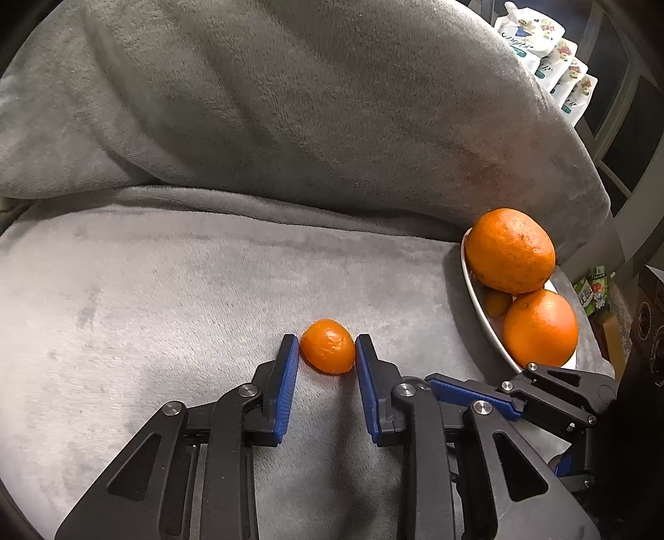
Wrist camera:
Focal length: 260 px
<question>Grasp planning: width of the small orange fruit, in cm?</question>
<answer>approximately 3.0 cm</answer>
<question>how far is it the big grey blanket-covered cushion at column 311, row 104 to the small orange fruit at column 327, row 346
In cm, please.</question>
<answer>approximately 12.6 cm</answer>
